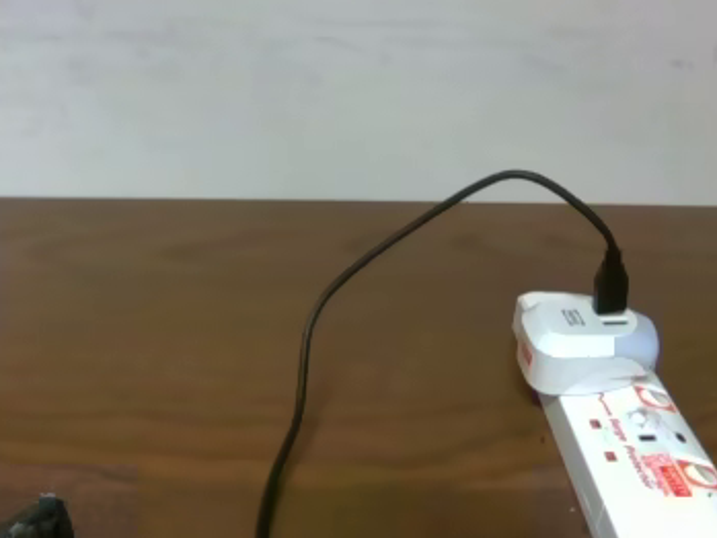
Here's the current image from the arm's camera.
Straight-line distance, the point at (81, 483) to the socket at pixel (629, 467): 0.256 m.
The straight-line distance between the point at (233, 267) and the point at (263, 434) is 0.190 m.
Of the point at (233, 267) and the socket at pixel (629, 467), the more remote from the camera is the point at (233, 267).
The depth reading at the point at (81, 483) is 0.320 m.
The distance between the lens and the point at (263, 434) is 0.349 m.
